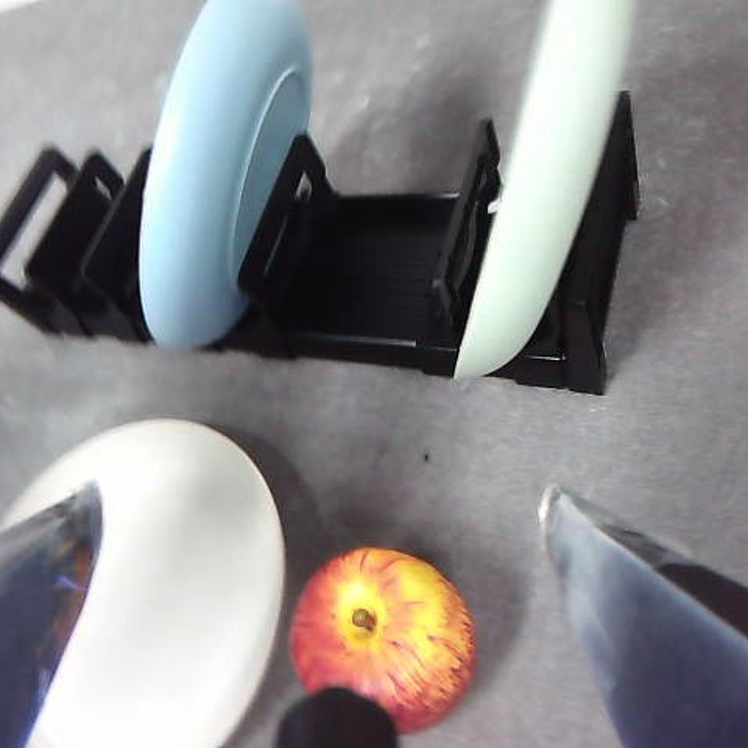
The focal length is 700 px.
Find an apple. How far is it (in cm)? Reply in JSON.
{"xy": [384, 636], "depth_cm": 26.5}
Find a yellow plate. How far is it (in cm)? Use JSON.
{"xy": [181, 563], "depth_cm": 38.4}
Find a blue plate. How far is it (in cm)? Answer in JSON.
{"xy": [223, 164], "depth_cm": 29.3}
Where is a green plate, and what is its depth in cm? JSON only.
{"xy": [546, 187], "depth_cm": 22.1}
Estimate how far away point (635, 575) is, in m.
0.099
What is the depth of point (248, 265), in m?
0.371
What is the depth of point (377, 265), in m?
0.430
